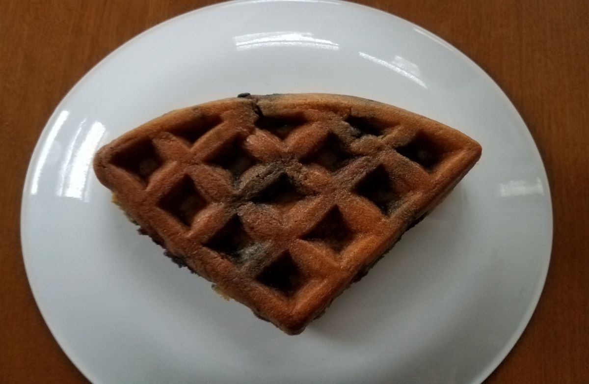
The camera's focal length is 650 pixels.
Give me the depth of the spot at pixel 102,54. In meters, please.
0.260 meters
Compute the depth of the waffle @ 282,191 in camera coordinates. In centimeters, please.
22.1 centimeters
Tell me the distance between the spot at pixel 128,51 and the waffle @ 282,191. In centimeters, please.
8.5 centimeters
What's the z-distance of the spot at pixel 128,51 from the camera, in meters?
0.250 meters
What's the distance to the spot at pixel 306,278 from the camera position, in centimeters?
21.6 centimeters
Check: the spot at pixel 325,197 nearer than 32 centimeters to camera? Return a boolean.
True
